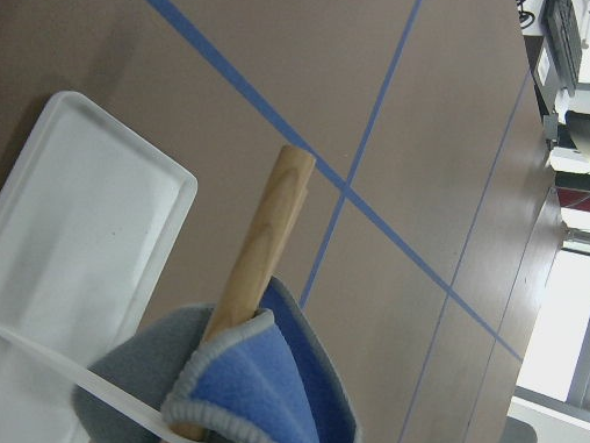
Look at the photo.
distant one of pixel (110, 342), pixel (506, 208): pixel (506, 208)
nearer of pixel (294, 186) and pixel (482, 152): pixel (294, 186)
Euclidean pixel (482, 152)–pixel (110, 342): 65 centimeters
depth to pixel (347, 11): 45 centimeters
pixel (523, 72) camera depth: 89 centimeters
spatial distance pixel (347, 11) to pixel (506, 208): 66 centimeters
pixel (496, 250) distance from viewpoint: 101 centimeters
